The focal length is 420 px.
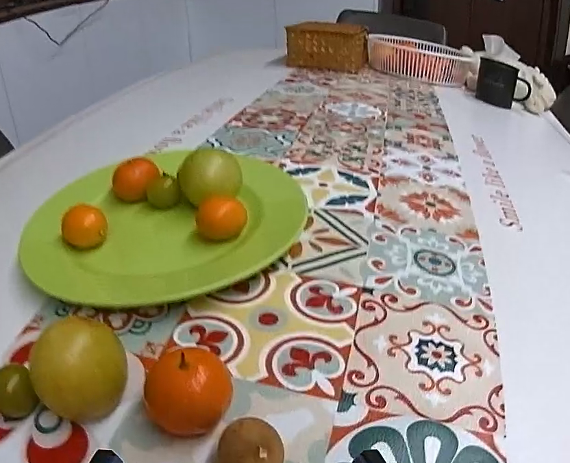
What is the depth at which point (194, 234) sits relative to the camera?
1.011 feet

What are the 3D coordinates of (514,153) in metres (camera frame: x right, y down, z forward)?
(0.329, -0.132, 0.545)

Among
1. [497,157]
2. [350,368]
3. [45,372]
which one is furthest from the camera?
[497,157]

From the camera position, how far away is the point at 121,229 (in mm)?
315

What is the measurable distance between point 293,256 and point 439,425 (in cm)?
15.3

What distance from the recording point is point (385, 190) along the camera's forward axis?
0.391m

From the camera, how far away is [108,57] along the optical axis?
138.6cm

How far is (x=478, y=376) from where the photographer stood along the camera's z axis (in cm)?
21.2

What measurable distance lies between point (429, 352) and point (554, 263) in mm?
186

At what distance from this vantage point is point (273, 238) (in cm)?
28.2

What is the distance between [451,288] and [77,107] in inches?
53.94

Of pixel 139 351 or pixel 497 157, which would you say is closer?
pixel 139 351

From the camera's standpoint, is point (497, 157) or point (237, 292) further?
point (497, 157)

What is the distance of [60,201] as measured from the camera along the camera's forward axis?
0.333 meters

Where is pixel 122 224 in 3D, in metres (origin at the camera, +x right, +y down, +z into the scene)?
(-0.127, -0.009, 0.321)

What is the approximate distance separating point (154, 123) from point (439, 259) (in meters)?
0.428

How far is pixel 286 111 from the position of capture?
593 millimetres

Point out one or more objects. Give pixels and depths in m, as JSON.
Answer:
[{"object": "wicker box", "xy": [327, 46], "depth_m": 0.860}, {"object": "large yellow-green fruit", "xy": [79, 368], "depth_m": 0.162}, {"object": "small green fruit", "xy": [14, 390], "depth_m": 0.166}, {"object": "green plate", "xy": [122, 275], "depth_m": 0.264}, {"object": "brown kiwi-like fruit", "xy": [250, 451], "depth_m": 0.147}, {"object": "pink basket", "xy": [416, 54], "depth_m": 0.835}]
